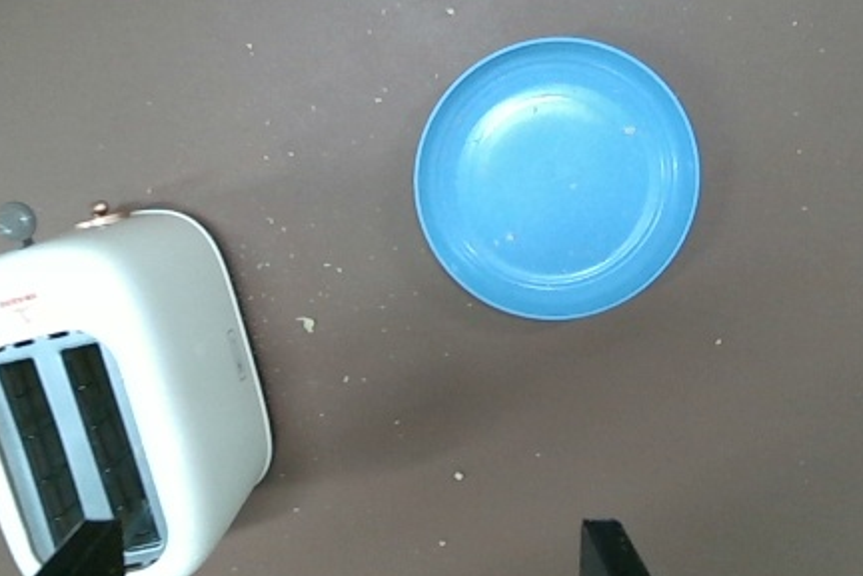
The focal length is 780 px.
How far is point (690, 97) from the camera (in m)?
0.552
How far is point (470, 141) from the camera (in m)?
0.561
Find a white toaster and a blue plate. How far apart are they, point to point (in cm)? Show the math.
White toaster: at (110, 399), depth ≈ 48.5 cm
Blue plate: at (560, 155), depth ≈ 55.9 cm
Difference across the image ≈ 33.8 cm
Depth difference = 55.9 - 48.5 = 7.4 cm
Straight-line distance = √(difference across the image² + depth difference²) = √(33.8² + 7.4²) = 34.6 cm
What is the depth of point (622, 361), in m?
0.583
